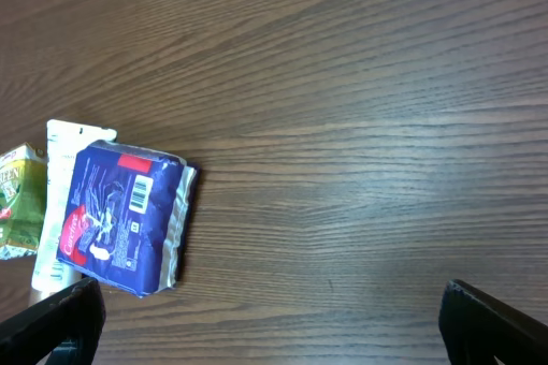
The purple pack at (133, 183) and the green packet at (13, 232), which one is more close to the robot fingers?
The purple pack.
